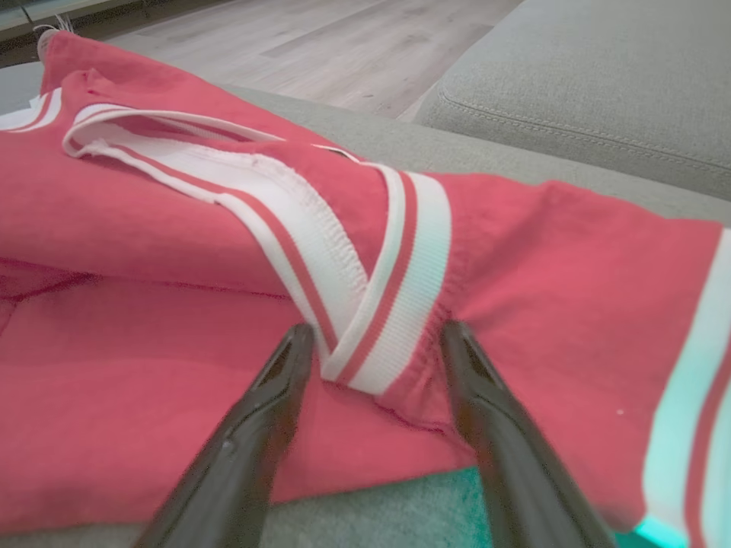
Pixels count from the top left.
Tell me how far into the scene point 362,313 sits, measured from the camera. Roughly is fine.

98 millimeters

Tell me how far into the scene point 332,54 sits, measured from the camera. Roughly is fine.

1535 millimeters

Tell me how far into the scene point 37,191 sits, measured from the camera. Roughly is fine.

108 millimeters

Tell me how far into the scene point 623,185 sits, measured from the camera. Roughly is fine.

210 millimeters

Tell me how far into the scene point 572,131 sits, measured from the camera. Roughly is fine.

349 millimeters

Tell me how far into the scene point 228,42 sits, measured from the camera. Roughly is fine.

1654 millimeters

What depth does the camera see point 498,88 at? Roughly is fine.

386 millimeters

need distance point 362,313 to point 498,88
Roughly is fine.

373 millimeters

